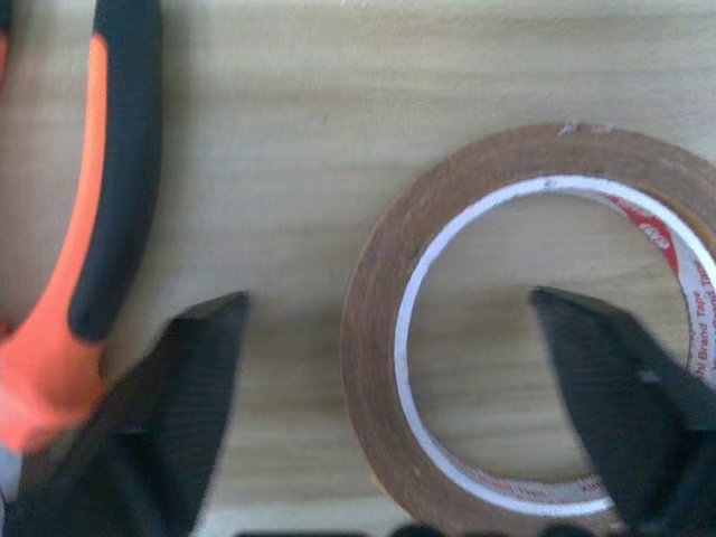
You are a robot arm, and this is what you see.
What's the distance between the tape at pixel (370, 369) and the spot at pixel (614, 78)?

98 mm

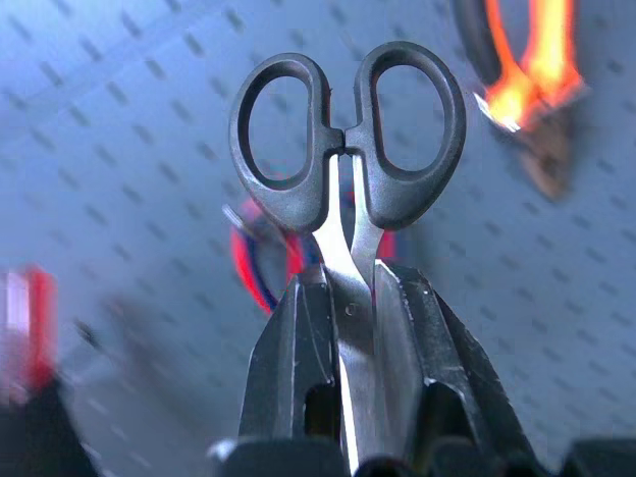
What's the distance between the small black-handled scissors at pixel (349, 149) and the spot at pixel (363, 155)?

4 mm

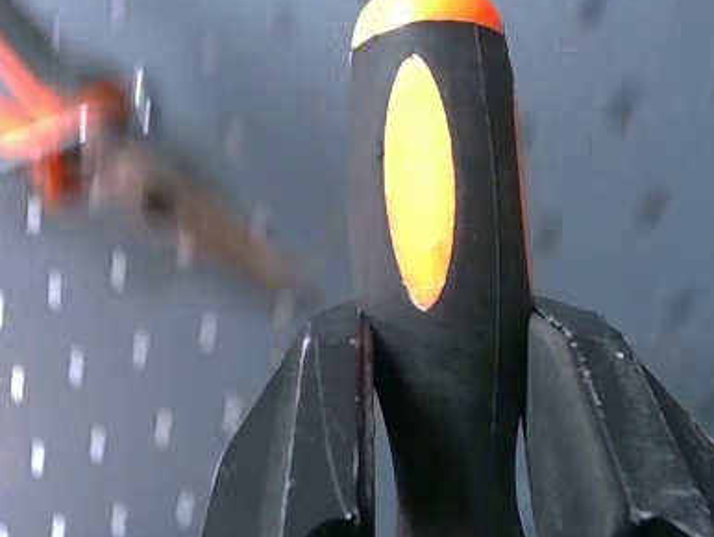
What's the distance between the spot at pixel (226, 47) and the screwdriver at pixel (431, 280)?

129 mm

